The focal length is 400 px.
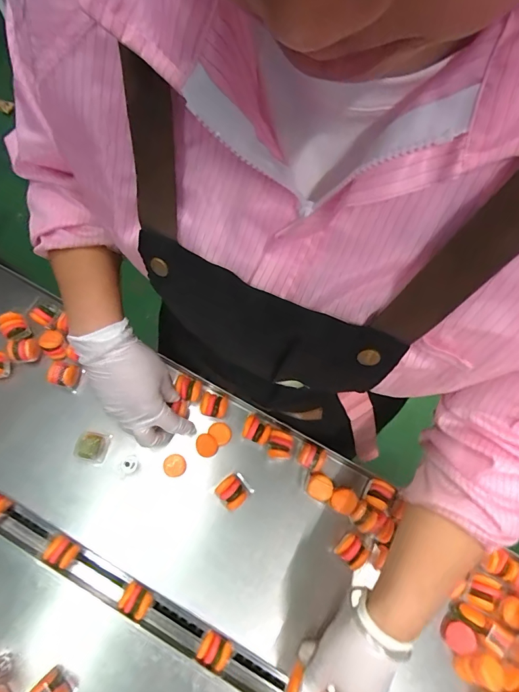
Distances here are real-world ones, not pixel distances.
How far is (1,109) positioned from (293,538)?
1758 millimetres

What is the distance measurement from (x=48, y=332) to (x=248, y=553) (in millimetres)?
364

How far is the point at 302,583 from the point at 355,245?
38.7cm

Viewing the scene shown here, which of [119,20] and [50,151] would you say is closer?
[119,20]

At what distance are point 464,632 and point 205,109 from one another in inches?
21.43

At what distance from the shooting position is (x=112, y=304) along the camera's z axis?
40.9 cm

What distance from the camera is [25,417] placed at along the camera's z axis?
50.3cm

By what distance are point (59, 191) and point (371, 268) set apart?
32.0 centimetres

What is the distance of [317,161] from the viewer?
0.786ft

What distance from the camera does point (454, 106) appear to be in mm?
170

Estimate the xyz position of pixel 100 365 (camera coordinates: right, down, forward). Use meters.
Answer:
(-0.161, 0.020, 0.402)

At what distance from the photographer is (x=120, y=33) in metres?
0.19

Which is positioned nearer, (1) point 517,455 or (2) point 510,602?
(1) point 517,455

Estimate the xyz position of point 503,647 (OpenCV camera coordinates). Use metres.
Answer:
(0.259, 0.320, 0.421)

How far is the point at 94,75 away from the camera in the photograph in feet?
0.75

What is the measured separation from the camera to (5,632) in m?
0.43

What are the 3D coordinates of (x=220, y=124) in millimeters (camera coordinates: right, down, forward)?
(-20, -111, 199)

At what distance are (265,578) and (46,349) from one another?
38.0 cm

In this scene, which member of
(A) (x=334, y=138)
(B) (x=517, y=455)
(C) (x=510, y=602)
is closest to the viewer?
(A) (x=334, y=138)

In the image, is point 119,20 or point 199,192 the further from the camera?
point 199,192

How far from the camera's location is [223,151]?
0.25 m

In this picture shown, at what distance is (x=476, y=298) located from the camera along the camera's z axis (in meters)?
0.22

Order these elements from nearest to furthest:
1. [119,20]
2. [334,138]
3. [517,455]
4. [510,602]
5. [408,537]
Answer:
[119,20] → [334,138] → [517,455] → [408,537] → [510,602]
